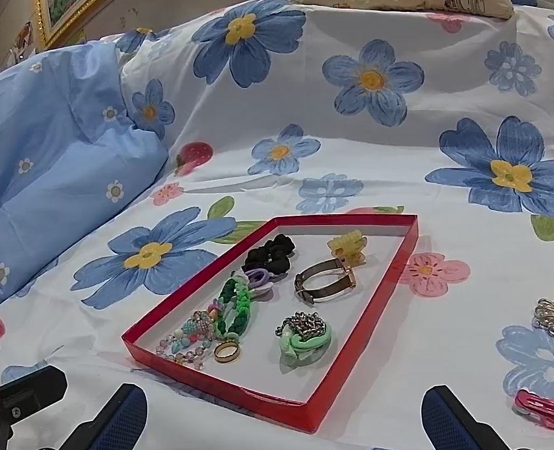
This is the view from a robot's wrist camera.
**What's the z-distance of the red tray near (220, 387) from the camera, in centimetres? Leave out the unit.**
20.0

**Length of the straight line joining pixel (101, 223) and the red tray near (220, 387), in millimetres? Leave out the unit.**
596

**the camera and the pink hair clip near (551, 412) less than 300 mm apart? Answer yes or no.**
yes

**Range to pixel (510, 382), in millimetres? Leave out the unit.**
165

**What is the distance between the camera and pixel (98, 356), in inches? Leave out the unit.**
10.2

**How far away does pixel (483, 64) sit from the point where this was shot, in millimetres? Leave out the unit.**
472

